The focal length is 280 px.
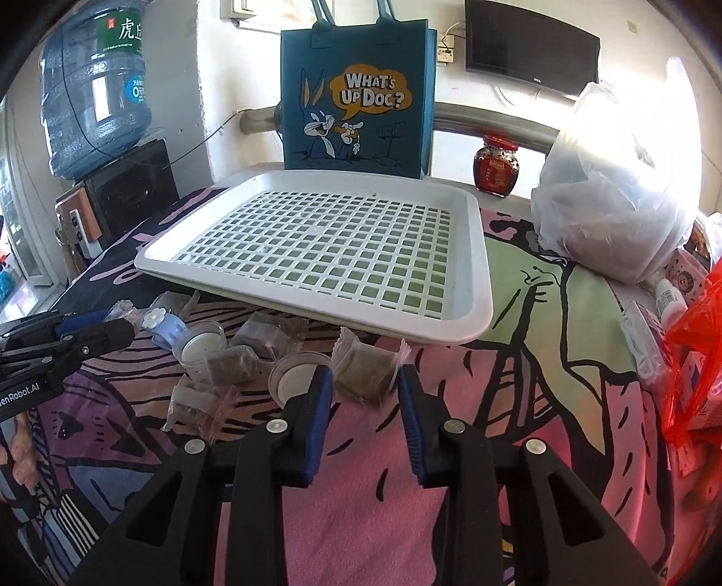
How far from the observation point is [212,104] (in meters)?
0.40

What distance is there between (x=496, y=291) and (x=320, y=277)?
5.88 inches

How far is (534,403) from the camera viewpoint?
0.14m

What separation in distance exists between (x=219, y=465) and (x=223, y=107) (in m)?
0.65

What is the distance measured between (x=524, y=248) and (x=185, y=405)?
1.140ft

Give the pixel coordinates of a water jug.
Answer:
(97, 85)

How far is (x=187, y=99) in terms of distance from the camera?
1.210 ft

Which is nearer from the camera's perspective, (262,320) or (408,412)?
(408,412)

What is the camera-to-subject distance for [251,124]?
50.5cm

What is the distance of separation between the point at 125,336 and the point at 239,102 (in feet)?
2.00

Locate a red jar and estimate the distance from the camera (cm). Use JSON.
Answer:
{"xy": [495, 166], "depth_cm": 38.5}

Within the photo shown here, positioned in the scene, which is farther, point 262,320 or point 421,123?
point 421,123

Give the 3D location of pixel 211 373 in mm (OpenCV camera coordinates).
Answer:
(-84, 39, 133)

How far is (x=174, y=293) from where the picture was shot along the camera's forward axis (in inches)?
7.76

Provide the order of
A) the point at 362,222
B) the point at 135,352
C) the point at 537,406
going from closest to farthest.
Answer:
the point at 537,406
the point at 135,352
the point at 362,222

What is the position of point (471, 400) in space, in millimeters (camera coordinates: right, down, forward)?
(63, 57, 146)

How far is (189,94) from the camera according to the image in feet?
1.19

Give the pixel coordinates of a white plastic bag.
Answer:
(618, 189)

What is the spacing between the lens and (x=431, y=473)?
0.206 ft

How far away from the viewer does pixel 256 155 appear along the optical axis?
59.6 cm

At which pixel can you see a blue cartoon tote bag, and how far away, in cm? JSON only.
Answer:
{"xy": [356, 104], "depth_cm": 37.1}
